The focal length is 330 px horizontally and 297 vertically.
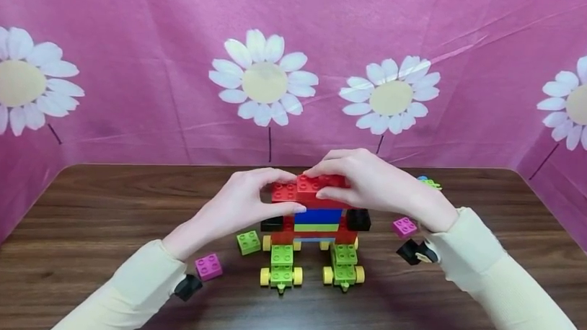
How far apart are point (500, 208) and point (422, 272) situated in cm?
28.1

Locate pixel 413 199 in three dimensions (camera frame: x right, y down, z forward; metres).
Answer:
(0.125, 0.040, 0.335)

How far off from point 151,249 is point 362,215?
278mm

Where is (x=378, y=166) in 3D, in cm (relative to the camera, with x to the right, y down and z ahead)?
(9.2, 0.2, 35.2)

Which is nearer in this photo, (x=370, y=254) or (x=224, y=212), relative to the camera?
(x=224, y=212)

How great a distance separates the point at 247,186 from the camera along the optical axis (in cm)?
40.2

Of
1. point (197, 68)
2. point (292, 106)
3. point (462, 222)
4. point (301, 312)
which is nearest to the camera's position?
point (462, 222)

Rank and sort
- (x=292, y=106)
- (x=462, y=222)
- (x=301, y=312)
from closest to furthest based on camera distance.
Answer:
(x=462, y=222)
(x=301, y=312)
(x=292, y=106)

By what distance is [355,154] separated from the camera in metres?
0.38

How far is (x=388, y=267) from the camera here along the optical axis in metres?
0.55

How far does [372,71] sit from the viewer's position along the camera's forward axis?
54.2 cm

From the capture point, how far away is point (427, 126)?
65.2cm

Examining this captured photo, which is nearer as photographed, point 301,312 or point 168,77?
point 301,312

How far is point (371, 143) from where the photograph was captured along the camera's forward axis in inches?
26.70

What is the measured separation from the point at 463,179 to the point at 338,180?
452 mm

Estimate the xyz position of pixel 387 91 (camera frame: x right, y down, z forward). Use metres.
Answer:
(0.168, -0.146, 0.575)

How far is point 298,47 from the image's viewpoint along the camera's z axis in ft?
1.73

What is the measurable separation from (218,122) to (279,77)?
0.16 metres

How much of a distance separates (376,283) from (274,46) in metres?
0.45

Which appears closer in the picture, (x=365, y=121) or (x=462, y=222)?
(x=462, y=222)

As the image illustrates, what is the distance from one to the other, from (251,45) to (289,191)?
26.9 centimetres

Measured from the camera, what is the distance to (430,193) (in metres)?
0.34

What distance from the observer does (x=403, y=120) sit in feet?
2.06
